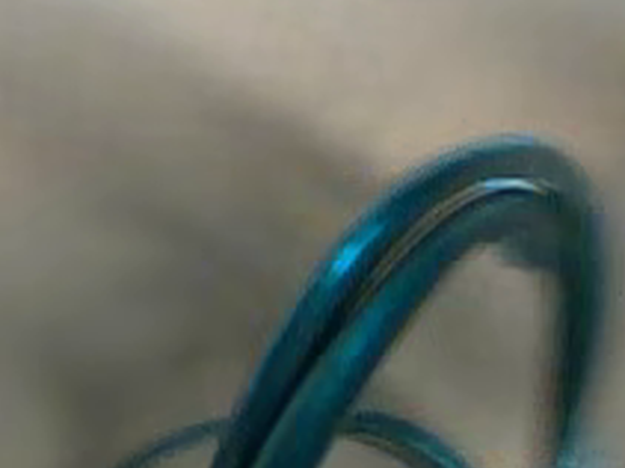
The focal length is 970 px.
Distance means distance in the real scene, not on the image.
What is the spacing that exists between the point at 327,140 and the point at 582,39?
4.83 inches

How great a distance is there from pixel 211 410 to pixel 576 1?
23.7cm

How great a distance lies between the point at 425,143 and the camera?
1.227 feet

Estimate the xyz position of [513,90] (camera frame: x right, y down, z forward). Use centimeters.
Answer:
(7.7, -5.5, 39.4)

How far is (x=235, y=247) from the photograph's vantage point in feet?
1.105

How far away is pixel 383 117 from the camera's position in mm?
375

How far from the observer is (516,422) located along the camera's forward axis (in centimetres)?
33.1

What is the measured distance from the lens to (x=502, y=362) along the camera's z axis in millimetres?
340

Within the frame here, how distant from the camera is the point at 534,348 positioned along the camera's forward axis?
34.6cm

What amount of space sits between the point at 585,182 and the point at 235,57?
0.462 feet

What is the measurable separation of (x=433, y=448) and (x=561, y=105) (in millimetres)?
154

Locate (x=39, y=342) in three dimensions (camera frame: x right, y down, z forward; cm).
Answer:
(-8.9, 3.5, 30.6)

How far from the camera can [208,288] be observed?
328 millimetres

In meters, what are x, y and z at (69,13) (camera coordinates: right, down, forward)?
(-0.093, -0.083, 0.365)

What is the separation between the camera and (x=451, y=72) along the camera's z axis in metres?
0.392

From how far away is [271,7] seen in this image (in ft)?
1.269
